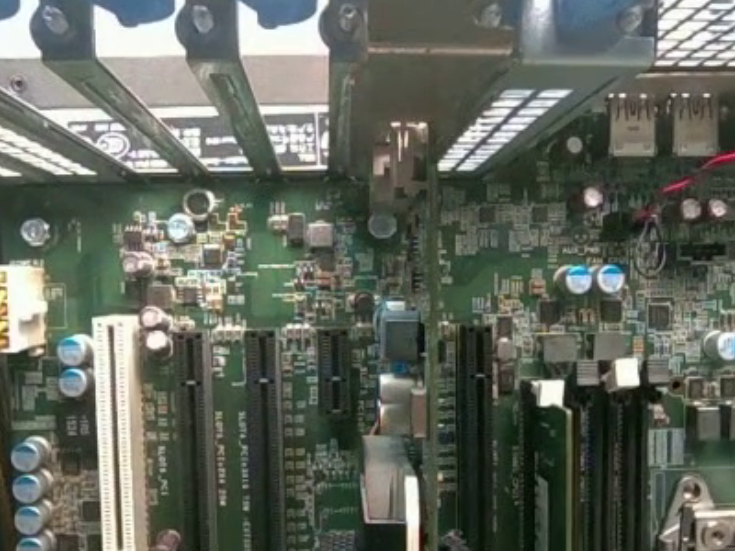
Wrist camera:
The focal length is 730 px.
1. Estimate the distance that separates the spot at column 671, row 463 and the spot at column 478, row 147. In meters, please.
They're about 0.119 m apart.
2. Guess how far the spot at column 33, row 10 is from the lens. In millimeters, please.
Roughly 102 mm.
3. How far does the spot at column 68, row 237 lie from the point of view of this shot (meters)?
That's 0.209 m.
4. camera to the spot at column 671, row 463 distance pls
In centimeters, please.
I'd estimate 21.7 cm.
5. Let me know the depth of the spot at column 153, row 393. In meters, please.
It's 0.209 m away.
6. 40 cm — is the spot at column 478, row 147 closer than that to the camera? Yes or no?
yes
